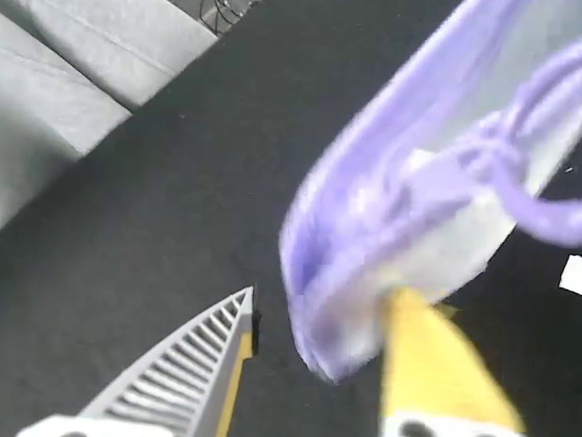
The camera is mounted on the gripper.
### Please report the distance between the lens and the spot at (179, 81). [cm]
38.2 centimetres

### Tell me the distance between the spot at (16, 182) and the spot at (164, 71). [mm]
164 millimetres

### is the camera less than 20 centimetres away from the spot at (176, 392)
Yes

